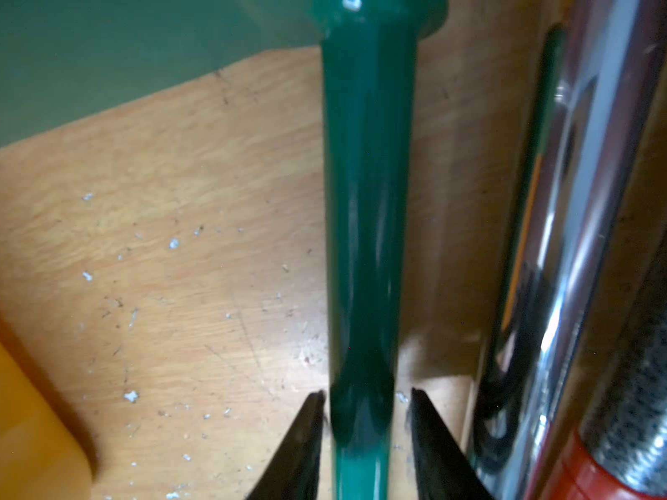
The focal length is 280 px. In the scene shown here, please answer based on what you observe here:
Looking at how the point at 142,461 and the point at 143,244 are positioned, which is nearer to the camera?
the point at 143,244

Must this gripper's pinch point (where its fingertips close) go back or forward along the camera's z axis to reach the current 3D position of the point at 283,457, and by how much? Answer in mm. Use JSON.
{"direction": "back", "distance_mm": 25}

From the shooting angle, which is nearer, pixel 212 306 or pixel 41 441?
pixel 212 306

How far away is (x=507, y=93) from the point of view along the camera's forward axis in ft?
0.222

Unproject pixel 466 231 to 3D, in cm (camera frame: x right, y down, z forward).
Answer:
(4.0, -0.5, 8.0)

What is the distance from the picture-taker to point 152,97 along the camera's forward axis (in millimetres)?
93

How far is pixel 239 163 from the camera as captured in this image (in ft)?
0.303

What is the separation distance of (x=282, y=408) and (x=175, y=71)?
119mm

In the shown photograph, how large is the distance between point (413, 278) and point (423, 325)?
1.6 cm

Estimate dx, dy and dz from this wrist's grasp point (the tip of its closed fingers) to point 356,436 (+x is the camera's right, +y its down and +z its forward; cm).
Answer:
(-0.3, 0.4, -0.9)

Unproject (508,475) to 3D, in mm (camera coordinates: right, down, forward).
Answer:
(51, 61, 77)

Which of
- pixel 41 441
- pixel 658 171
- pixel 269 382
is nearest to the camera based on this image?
pixel 658 171

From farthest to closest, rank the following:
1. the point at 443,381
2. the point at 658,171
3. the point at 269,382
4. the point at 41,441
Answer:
the point at 41,441 → the point at 269,382 → the point at 443,381 → the point at 658,171

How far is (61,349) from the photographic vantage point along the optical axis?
0.462 feet

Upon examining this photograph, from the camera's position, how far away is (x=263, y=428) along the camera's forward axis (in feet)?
0.414

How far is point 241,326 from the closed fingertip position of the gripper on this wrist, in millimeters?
53

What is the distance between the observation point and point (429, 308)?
0.297 ft

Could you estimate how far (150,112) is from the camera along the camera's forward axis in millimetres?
95

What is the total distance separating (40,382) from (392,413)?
0.571ft

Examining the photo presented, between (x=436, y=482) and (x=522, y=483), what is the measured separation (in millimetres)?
41

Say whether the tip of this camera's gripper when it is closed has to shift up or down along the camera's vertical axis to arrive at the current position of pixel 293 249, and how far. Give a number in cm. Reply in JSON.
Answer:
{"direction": "up", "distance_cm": 5.0}

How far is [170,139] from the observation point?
0.096 meters

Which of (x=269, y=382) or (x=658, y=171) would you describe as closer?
(x=658, y=171)

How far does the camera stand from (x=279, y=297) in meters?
0.104

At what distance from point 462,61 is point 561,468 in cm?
12.1

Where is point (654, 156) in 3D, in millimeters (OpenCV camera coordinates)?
(81, -22, 62)

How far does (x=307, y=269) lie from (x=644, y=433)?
4.07 inches
